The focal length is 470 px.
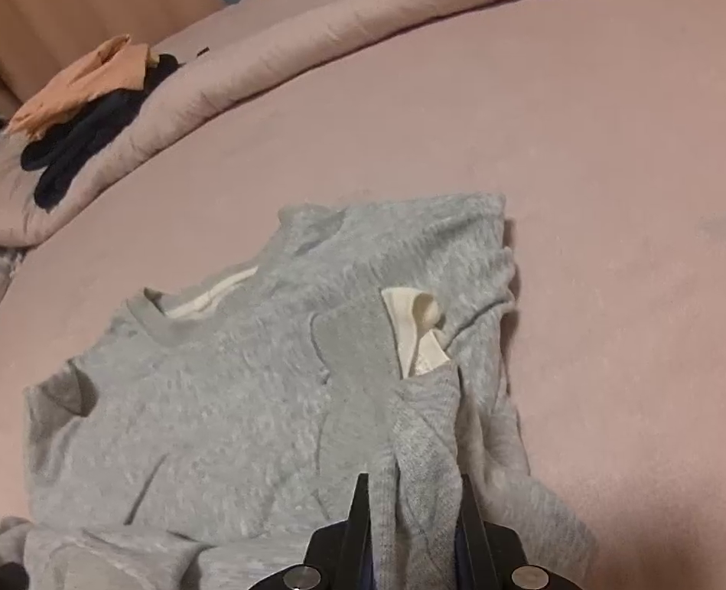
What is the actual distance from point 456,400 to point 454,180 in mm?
187

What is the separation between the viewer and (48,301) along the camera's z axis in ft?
1.742

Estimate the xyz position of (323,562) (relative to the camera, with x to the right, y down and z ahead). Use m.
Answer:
(-0.009, 0.051, 0.080)

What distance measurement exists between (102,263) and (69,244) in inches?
8.24

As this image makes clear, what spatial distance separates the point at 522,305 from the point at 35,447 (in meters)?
0.319

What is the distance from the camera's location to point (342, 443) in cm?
17.4

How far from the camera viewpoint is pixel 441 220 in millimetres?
222

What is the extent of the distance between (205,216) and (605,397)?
0.370 metres

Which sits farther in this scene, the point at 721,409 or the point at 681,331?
the point at 681,331

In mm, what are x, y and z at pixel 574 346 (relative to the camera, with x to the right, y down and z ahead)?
(84, 19, 175)

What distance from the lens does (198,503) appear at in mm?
186

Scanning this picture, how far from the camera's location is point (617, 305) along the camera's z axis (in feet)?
0.584

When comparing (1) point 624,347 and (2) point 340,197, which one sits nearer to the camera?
(1) point 624,347

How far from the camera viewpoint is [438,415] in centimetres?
12.2

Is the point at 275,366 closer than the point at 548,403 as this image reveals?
No

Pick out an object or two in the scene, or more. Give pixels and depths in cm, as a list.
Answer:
- grey sweatshirt (233, 396): 22.5 cm

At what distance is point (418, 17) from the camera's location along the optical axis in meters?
0.514

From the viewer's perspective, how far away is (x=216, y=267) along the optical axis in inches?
13.29
